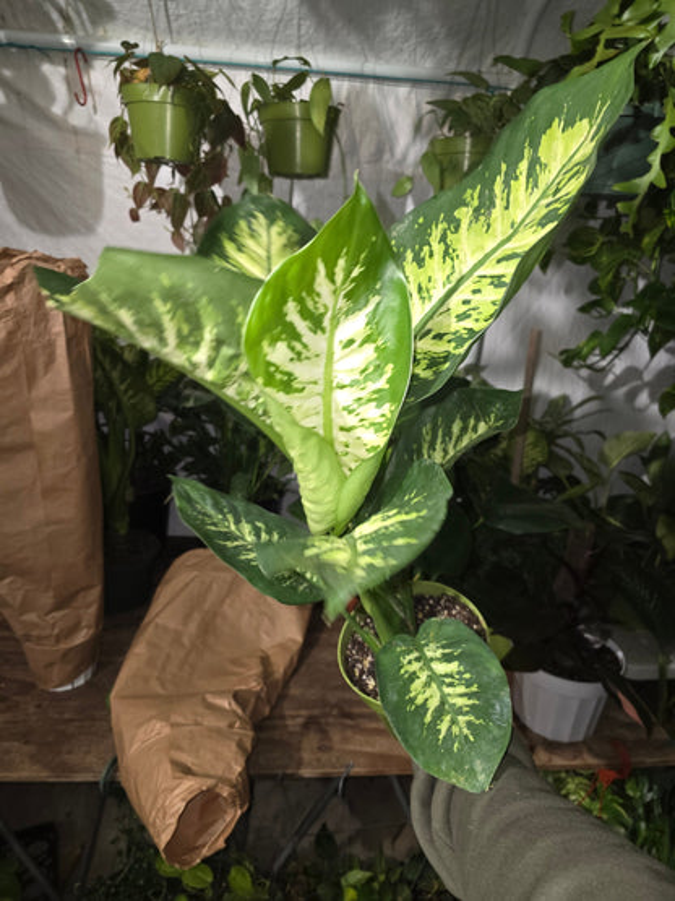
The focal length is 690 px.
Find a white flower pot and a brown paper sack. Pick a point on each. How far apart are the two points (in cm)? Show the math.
White flower pot: at (557, 705), depth ≈ 98.5 cm
Brown paper sack: at (198, 702), depth ≈ 91.4 cm
Gap across the image ≈ 50.2 cm
Depth gap = 98.5 − 91.4 = 7.1 cm
Straight-line distance = √(gap across the image² + depth gap²) = √(50.2² + 7.1²) = 50.7 cm
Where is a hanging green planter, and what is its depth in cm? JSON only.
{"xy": [161, 122], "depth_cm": 117.0}
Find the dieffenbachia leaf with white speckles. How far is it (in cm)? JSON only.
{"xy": [502, 215], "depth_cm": 52.0}
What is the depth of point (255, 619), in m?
1.09
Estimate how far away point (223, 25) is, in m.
1.44
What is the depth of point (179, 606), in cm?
105.5
